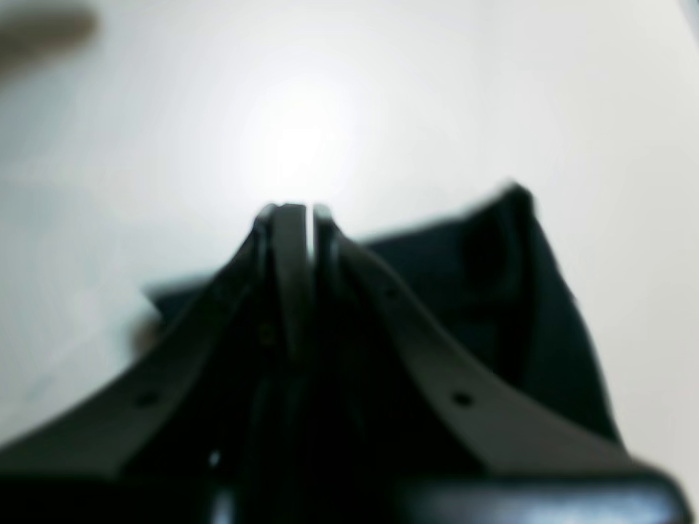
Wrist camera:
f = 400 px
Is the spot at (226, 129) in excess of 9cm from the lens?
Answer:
Yes
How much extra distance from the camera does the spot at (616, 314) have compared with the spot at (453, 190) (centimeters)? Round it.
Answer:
Around 4cm
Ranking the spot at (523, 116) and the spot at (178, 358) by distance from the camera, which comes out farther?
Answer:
The spot at (523, 116)
